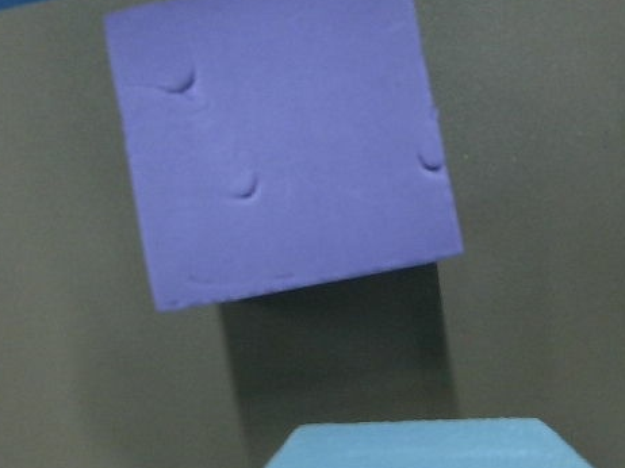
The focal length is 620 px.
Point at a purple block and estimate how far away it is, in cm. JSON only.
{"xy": [284, 144], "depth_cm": 12.1}
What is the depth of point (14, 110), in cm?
18.3
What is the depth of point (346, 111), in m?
0.121
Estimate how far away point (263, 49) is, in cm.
12.2
